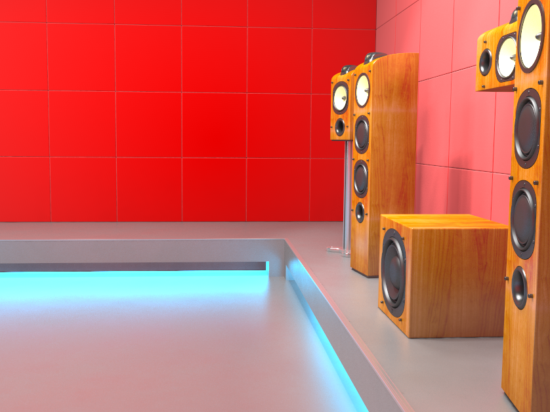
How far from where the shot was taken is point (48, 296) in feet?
10.7

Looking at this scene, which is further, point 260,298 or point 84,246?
point 84,246

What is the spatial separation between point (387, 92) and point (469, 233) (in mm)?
980

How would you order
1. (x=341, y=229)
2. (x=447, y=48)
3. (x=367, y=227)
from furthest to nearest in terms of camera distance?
(x=341, y=229) > (x=447, y=48) > (x=367, y=227)

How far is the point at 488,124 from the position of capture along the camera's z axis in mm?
2668

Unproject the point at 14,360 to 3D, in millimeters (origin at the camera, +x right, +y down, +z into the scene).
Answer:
(-1042, 619, 2315)

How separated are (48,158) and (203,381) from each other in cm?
283

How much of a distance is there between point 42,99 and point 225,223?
1.66 metres

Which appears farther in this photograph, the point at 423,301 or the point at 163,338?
the point at 163,338

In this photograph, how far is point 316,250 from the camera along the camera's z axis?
341 centimetres

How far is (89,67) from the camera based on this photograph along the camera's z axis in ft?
14.2

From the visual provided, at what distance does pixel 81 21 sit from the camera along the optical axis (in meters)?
4.27

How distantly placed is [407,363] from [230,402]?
25.3 inches

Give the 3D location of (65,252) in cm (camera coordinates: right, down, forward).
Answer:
(-133, 30, 367)

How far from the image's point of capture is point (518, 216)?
4.50 ft

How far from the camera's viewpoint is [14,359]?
2322 millimetres

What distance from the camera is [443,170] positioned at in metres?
3.20

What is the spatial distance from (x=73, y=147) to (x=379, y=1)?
101 inches

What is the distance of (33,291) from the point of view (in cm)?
336

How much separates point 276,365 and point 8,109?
3.12 meters

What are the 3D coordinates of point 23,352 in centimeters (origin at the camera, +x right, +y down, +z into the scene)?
(-104, 61, 240)

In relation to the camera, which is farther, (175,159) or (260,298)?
(175,159)

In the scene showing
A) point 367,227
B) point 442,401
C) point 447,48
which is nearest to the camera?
point 442,401
